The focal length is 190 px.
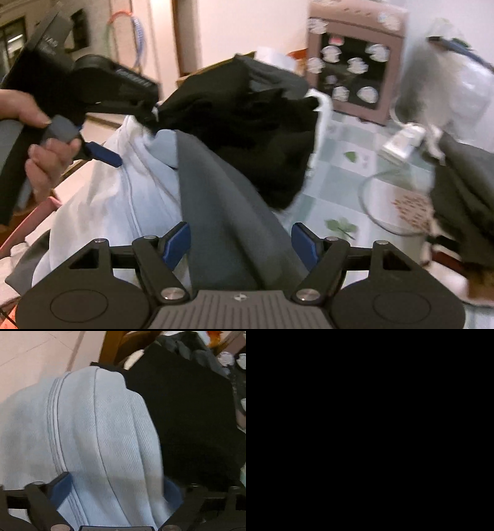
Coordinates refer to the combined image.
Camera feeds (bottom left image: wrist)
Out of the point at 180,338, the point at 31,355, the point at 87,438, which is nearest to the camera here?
the point at 87,438

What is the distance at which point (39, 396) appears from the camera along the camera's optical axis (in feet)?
0.595

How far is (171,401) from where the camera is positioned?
0.184 meters

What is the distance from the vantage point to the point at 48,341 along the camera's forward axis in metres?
1.372

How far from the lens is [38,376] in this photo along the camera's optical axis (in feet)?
3.872

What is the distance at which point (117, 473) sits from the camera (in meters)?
0.153

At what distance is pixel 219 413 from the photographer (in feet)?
0.625

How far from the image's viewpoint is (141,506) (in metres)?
0.154

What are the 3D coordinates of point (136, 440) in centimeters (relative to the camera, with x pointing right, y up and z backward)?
(1.1, -0.8, -15.6)

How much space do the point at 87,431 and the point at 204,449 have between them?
108mm

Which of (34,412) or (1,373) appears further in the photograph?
(1,373)

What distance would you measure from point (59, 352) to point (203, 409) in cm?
144.7

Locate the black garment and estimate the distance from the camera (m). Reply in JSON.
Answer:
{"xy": [190, 410], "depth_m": 0.182}

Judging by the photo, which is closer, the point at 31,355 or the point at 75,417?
the point at 75,417

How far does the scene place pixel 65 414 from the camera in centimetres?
16.8

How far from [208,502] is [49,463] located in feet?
0.448

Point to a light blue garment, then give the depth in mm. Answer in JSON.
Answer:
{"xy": [93, 431], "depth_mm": 155}

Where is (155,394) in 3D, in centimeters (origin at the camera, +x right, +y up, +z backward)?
(3.3, 3.7, -18.8)

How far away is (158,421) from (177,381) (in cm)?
6.5
